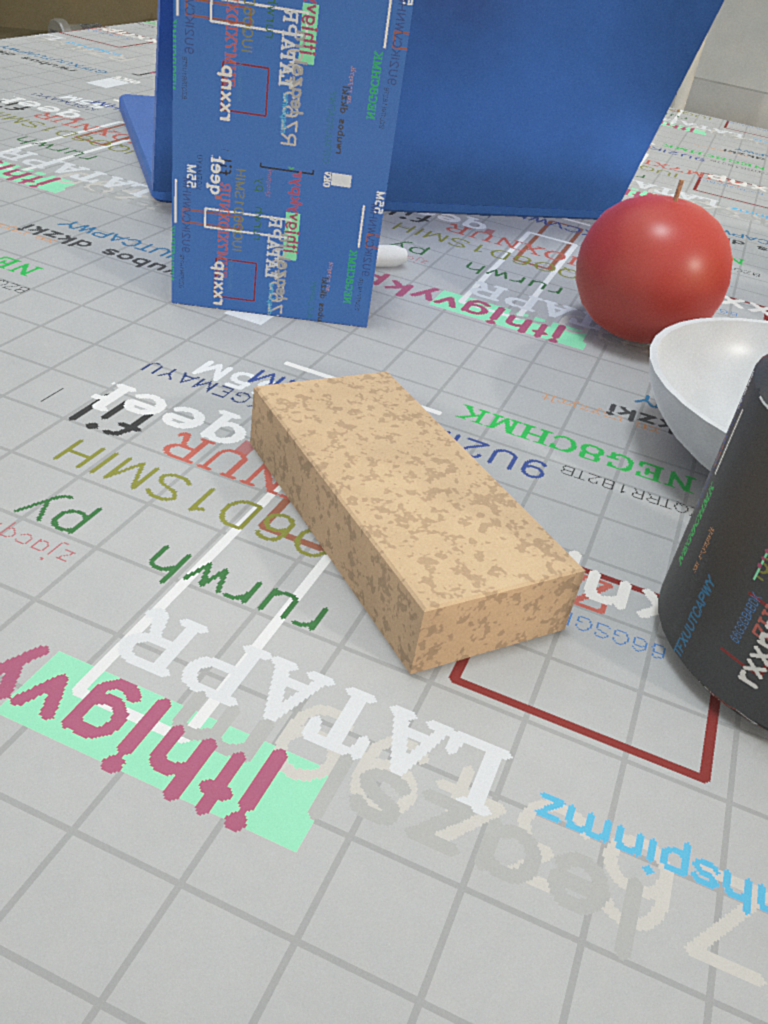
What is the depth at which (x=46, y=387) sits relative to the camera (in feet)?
1.184

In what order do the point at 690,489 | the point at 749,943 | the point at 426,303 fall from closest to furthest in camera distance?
the point at 749,943
the point at 690,489
the point at 426,303

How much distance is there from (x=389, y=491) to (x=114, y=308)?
20.9 cm

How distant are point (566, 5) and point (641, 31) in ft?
0.187

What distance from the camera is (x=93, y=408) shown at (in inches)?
13.91

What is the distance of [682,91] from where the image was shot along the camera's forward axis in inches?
89.17

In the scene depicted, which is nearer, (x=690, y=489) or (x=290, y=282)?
(x=690, y=489)

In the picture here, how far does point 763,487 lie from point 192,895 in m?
0.173

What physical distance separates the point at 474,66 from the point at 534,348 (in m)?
0.197

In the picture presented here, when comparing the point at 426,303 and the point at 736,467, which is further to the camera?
the point at 426,303

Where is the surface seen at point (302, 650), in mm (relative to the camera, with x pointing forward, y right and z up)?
(263, -24, -40)

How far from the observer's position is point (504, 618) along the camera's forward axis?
26.6 centimetres

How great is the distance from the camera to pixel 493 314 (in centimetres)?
48.8

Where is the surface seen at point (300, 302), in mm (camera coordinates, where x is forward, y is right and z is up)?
(441, -41, 103)

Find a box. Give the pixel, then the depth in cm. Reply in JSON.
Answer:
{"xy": [412, 519], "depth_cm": 27.9}

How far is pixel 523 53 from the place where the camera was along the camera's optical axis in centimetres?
53.7

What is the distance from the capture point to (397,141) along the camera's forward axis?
1.849 ft

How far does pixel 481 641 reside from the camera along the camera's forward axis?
0.268m
